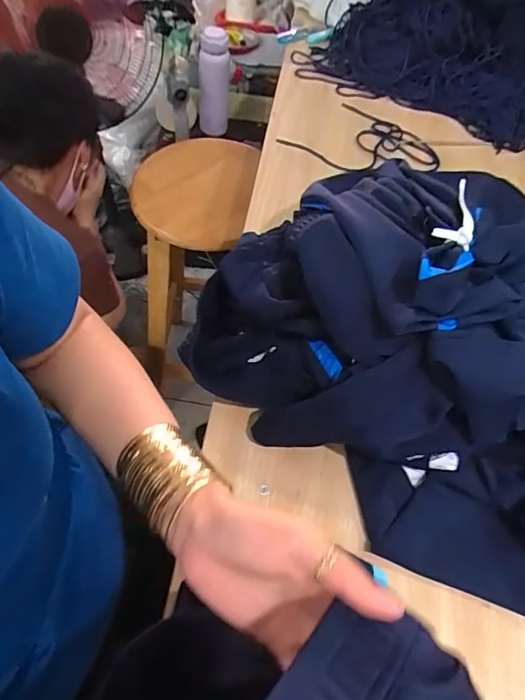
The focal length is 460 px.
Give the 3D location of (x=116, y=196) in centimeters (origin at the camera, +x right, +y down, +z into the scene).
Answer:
(-49.7, -52.2, 158.0)

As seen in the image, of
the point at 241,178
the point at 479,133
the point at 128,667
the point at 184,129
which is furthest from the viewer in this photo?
the point at 184,129

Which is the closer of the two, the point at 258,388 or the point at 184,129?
the point at 258,388

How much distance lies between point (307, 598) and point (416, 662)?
0.061 m

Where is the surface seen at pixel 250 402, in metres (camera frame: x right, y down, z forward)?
(-0.012, 0.055, 0.487)

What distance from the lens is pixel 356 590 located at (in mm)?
221

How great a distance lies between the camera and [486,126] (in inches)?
30.04

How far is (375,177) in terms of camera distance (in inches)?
22.74

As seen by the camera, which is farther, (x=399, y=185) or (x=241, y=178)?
(x=241, y=178)

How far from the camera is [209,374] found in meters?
0.507

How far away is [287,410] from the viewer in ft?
1.513

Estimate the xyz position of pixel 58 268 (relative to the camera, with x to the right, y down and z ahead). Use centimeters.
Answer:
(-14.3, -5.7, 32.5)

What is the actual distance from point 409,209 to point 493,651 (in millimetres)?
424

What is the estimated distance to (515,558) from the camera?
1.422ft

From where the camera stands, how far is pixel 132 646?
1.173 feet

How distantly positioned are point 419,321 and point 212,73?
3.841 ft

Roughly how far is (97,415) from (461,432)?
31.4 cm

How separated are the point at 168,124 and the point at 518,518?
1.300 metres

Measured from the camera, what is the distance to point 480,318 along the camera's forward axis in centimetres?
43.3

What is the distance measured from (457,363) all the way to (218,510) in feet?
0.809

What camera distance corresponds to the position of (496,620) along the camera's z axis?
1.359ft

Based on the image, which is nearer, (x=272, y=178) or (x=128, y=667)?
(x=128, y=667)

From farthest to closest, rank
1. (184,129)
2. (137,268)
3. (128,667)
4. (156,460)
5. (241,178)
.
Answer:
(137,268)
(184,129)
(241,178)
(128,667)
(156,460)
